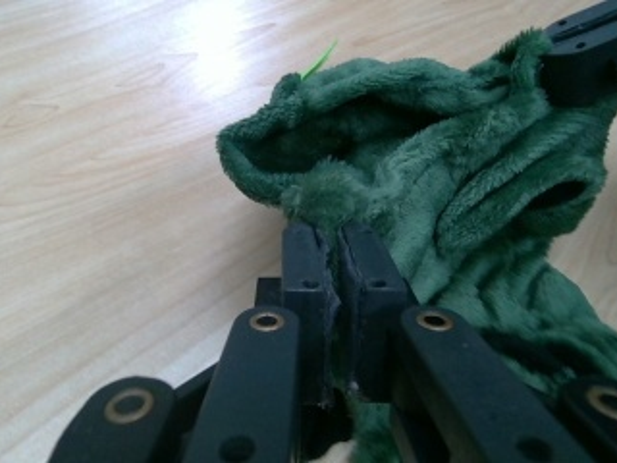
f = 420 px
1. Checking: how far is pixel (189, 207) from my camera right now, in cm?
22.0 cm
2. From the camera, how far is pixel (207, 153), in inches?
9.5 in
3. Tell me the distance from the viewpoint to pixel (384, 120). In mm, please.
159 mm
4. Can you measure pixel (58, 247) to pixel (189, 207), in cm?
6.6 cm
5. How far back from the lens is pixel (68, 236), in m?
0.200 m
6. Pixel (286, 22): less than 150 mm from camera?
No
